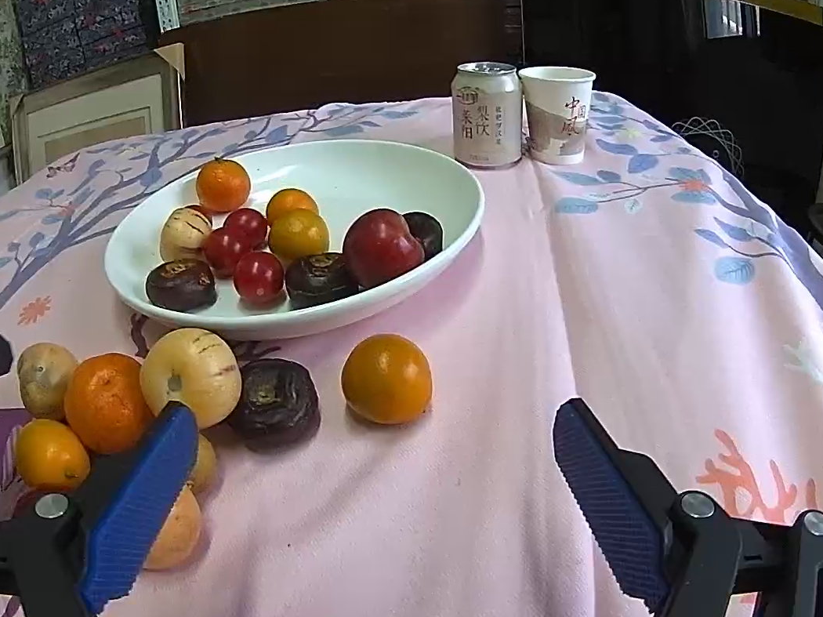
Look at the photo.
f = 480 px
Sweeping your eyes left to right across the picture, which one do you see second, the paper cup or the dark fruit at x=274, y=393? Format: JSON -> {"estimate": "the paper cup"}
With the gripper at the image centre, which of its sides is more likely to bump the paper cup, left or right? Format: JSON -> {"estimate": "right"}
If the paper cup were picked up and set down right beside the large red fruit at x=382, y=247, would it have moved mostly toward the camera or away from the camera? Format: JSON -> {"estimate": "toward the camera"}
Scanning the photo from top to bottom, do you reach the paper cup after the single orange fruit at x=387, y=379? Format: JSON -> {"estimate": "no"}
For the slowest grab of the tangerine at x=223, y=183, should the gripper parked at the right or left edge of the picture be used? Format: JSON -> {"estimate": "right"}
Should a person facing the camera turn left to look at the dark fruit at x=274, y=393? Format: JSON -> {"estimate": "no"}
